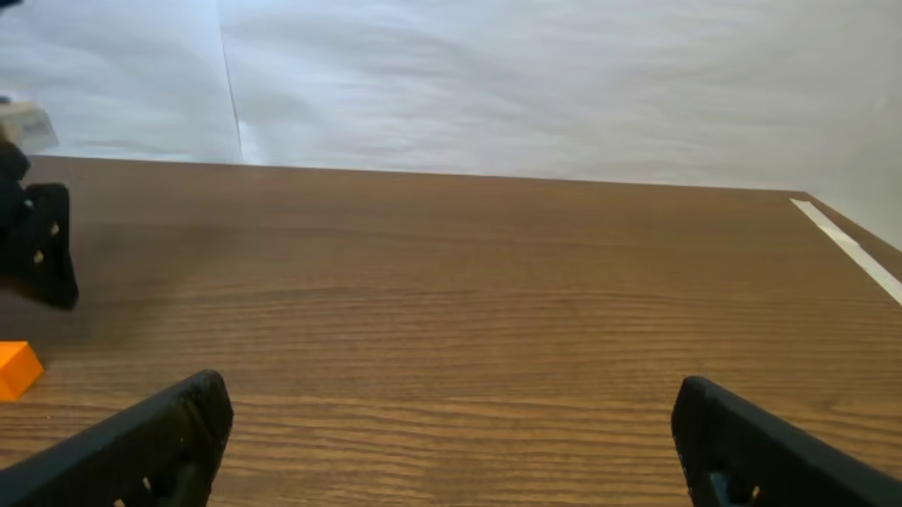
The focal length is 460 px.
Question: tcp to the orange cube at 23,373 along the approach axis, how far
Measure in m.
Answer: 0.143 m.

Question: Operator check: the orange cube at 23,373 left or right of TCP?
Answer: Left.

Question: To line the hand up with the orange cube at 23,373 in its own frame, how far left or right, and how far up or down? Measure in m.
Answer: Left: 0.273 m; down: 0.129 m.

